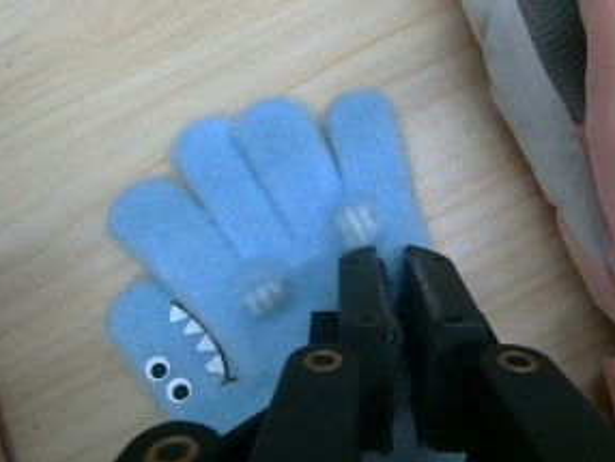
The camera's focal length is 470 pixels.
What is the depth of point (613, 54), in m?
0.091
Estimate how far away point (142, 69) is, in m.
0.136
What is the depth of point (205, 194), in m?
0.126
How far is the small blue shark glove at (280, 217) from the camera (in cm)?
12.2
